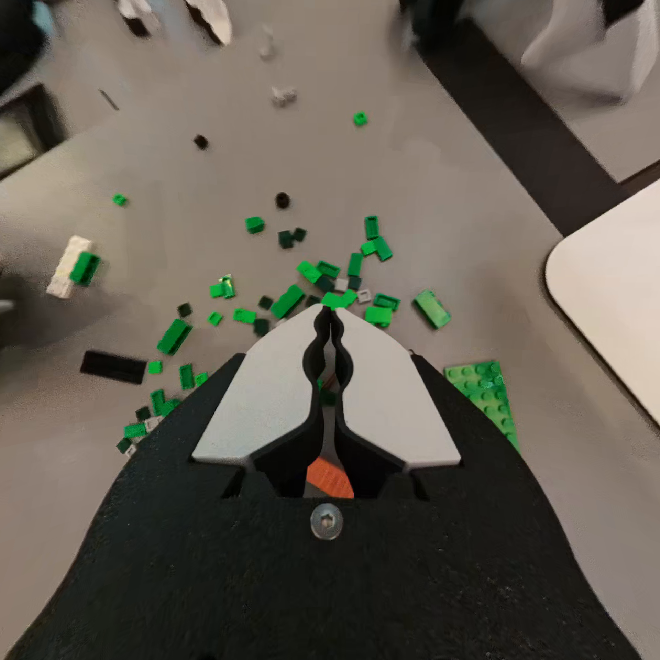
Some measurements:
Operator: Depth of the surface at (x=151, y=446) from the viewer? Give it in metres.
Robot: Somewhere near 0.065 m.
Operator: Depth of the surface at (x=293, y=193) from the viewer? Give it in metres.
Robot: Somewhere near 0.205 m.
Operator: Depth of the surface at (x=6, y=615) from the viewer? Give it in metres.
Robot: Somewhere near 0.187 m.
Operator: Depth of the surface at (x=555, y=613) from the viewer? Give it in metres.
Robot: Somewhere near 0.040 m.
Operator: Depth of the surface at (x=286, y=156) from the viewer? Give it in metres.
Robot: Somewhere near 0.211 m.
Operator: Depth of the surface at (x=472, y=355) from the viewer? Give it in metres.
Robot: Somewhere near 0.173 m.
Operator: Depth of the surface at (x=558, y=330) from the viewer? Give it in metres.
Robot: 0.169 m from the camera.
